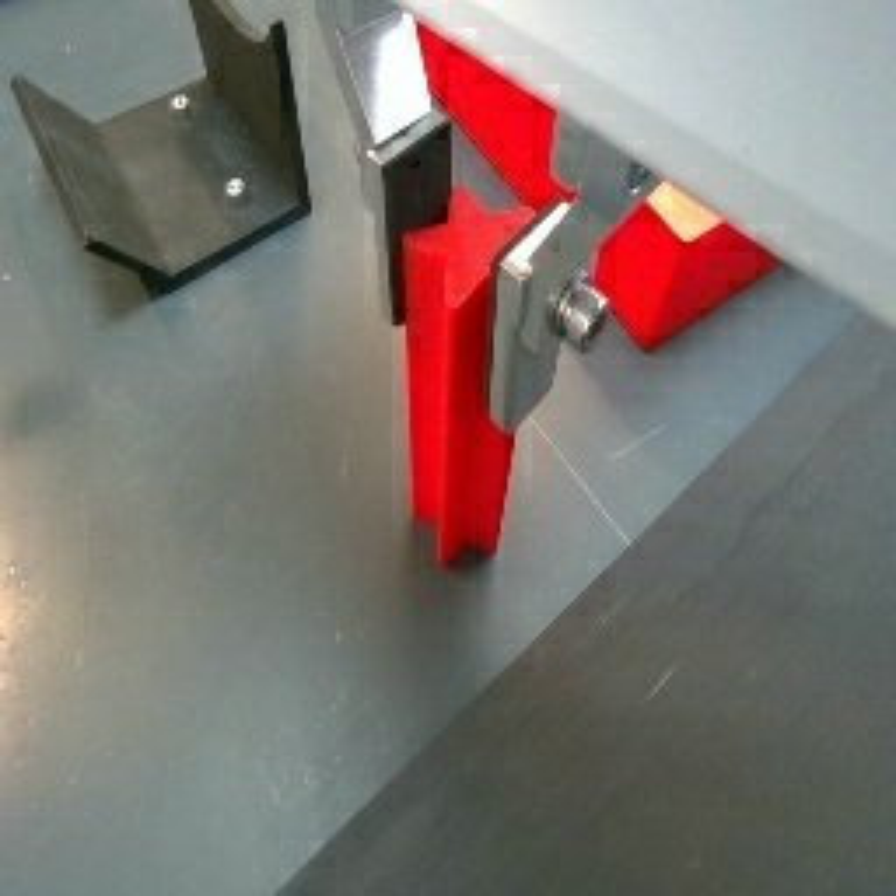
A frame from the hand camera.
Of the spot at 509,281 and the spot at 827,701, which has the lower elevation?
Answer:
The spot at 827,701
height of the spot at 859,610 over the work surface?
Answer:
Approximately 6.8 cm
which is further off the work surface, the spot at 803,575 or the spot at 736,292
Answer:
The spot at 803,575
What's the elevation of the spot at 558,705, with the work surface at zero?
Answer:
Approximately 2.9 cm
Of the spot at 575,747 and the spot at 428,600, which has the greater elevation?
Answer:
The spot at 575,747
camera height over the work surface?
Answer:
Approximately 19.0 cm
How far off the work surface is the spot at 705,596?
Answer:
Approximately 4.0 cm
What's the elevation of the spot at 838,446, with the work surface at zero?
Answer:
Approximately 4.0 cm
